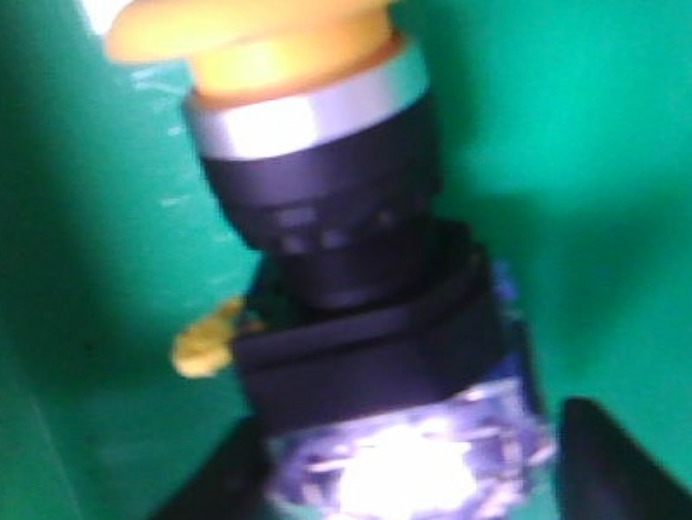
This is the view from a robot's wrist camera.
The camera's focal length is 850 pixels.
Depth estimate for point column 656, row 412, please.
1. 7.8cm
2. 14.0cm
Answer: 2
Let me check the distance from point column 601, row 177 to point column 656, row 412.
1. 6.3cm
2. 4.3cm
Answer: 2
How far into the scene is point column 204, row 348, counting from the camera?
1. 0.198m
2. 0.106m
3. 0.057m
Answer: 2
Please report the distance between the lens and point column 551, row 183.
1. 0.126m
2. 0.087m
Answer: 1
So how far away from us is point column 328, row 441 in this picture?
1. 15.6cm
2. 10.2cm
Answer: 2
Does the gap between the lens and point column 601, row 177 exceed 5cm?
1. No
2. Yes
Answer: 2
